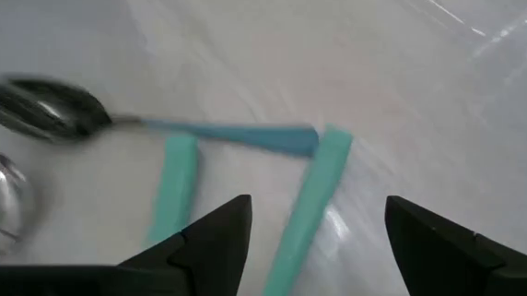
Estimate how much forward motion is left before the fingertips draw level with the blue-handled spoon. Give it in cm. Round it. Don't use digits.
Eight centimetres
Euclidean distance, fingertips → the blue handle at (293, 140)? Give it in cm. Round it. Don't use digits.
Nine centimetres
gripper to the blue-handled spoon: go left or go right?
Left
